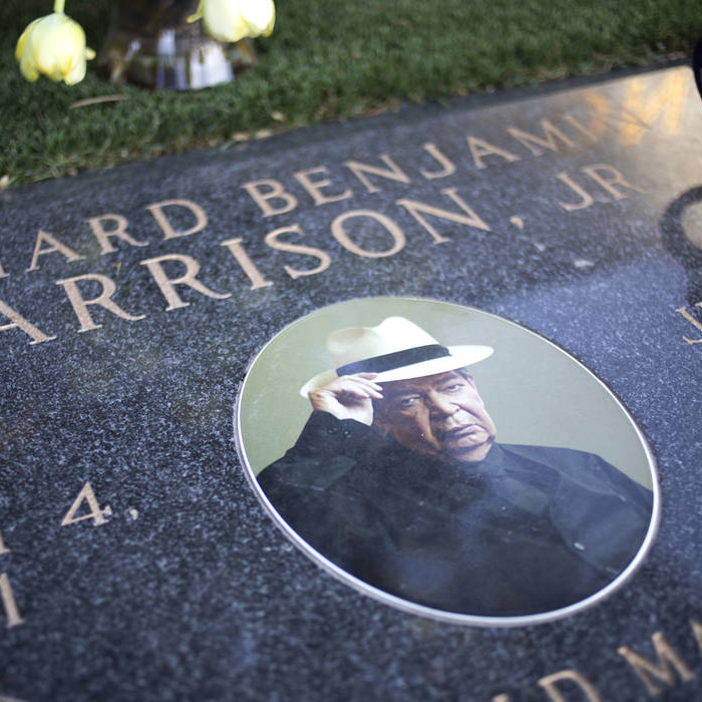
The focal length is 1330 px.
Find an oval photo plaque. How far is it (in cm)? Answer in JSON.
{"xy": [447, 462], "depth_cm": 61.4}
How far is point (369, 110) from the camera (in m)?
0.886
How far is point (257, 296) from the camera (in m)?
0.710
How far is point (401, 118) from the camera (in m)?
0.874
